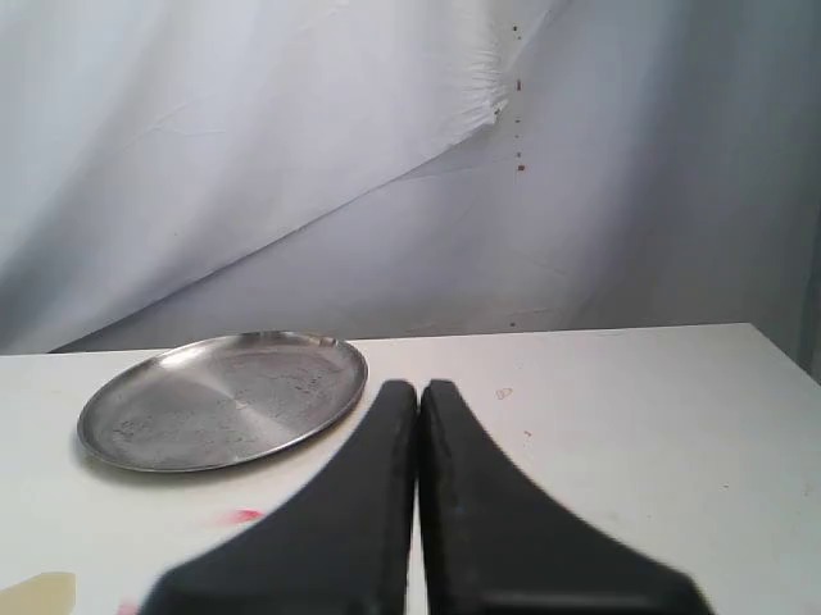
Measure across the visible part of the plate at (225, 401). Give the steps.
Actual size ~ 26.7 cm
Opposite edges: (79, 437), (366, 366)
Apparent size = sqrt((366 - 79)**2 + (437 - 366)**2) = 296 px
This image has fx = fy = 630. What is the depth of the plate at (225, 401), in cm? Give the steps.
Distance from the camera = focal length * actual size / apparent size = 630 * 26.7 / 296 = 56.8 cm
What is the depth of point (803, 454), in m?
0.499
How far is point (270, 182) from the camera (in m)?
0.948
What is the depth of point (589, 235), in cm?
99.5
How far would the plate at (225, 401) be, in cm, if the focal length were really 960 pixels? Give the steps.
Distance from the camera = focal length * actual size / apparent size = 960 * 26.7 / 296 = 86.6 cm
